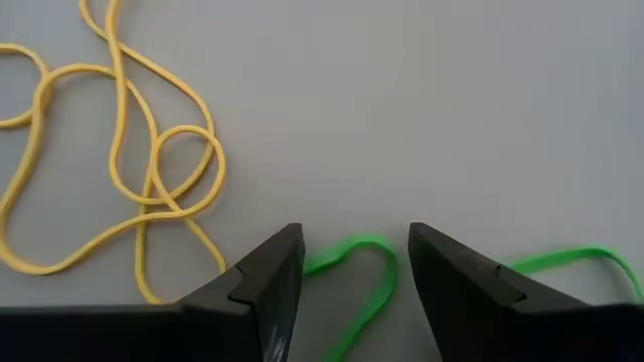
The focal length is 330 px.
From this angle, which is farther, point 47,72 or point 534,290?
point 47,72

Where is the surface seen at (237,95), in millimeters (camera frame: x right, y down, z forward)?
(-31, -29, 112)

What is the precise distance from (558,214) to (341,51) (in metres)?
0.096

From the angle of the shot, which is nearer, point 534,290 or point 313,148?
point 534,290

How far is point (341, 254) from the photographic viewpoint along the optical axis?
0.108 meters

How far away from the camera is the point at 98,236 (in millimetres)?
103

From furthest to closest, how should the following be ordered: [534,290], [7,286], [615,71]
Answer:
1. [615,71]
2. [7,286]
3. [534,290]

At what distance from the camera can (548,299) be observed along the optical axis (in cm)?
6.0

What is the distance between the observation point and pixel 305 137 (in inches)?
4.41

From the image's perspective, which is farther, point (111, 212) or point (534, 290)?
point (111, 212)

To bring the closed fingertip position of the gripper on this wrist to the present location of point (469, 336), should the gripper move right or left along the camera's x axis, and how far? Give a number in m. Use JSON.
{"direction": "right", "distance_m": 0.020}

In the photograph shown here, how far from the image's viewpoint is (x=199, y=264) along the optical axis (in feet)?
0.343

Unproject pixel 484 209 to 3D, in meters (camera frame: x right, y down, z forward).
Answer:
(0.054, 0.010, 0.113)

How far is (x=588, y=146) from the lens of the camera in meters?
0.118

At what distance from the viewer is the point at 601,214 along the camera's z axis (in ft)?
0.377

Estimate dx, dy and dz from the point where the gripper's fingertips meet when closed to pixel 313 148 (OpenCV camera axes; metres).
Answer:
(-0.015, -0.029, 0.003)

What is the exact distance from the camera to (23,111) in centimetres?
10.7

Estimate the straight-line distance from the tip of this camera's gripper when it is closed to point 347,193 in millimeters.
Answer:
15

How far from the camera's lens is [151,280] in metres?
0.103

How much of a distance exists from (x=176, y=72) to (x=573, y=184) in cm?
14.5

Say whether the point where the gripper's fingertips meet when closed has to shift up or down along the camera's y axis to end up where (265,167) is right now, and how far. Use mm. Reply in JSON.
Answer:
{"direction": "up", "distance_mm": 23}

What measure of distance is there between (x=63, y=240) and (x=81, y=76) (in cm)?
5.5

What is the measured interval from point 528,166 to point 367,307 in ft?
0.247

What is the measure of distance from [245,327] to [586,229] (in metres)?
0.122

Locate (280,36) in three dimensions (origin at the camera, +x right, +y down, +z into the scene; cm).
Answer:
(-1.7, -5.1, 11.6)

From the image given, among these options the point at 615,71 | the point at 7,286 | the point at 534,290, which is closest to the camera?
the point at 534,290

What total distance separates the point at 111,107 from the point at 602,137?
0.174 metres
